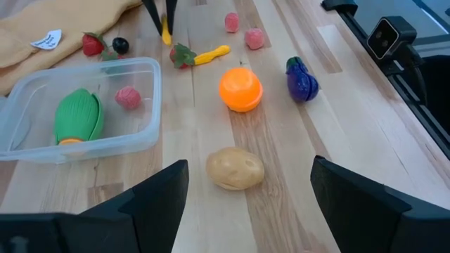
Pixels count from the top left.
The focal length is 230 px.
hand lined up w/ the tan potato seen at (235, 167) to within 0.92 inches? Reply YES or NO.
NO
Find the gripper displacement, left-right and up-down in the camera view, that aligns it with the purple-and-green round toy vegetable seen at (302, 81). Tell me briefly.
3.3 inches to the right and 0.6 inches up.
how far forward must the claw go to be level with the tan potato seen at (235, 167)
Answer in a sentence.
It's 4.0 inches.
How far must the arm move sideways so the gripper is aligned with the green ribbed vegetable seen at (79, 114)? Tell me briefly.
7.1 inches to the left or so.
